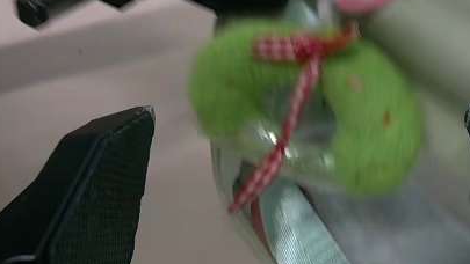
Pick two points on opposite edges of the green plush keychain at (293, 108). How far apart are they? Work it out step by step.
Real span ~ 6.7 cm
Edge pixels: (199, 119), (414, 96)
Apparent span = sqrt((414 - 199)**2 + (119 - 96)**2) = 216 px
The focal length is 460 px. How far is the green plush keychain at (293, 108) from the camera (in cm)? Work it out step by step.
Distance = focal length * real span / apparent span = 460 * 6.7 / 216 = 14.3 cm
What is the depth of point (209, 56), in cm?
14.2
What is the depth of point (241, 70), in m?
0.14
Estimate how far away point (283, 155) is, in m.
0.14
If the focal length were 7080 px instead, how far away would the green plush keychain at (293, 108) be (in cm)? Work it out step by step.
Distance = focal length * real span / apparent span = 7080 * 6.7 / 216 = 219.6 cm
